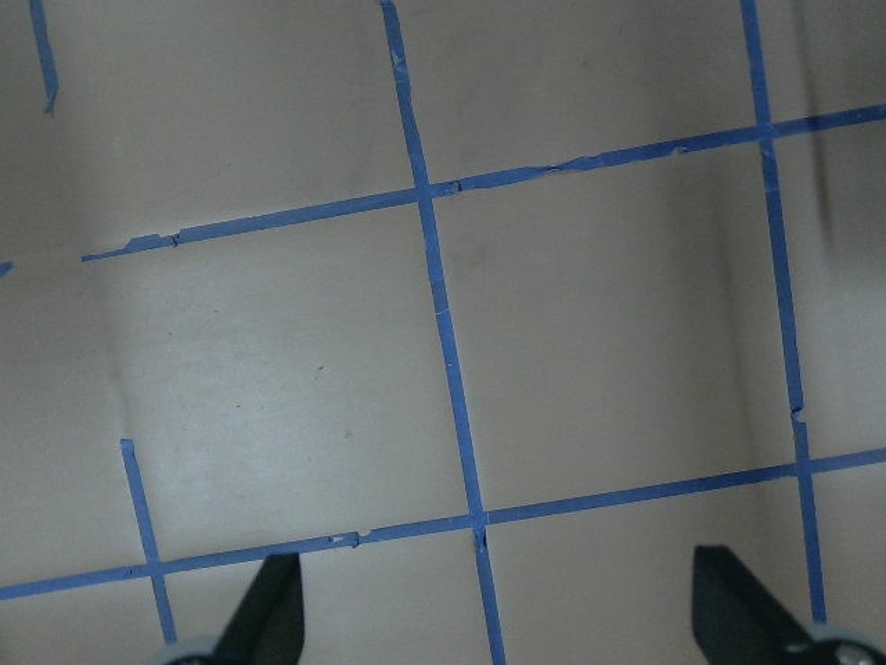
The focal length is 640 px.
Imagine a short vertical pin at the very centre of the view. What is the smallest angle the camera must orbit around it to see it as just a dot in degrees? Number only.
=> 6
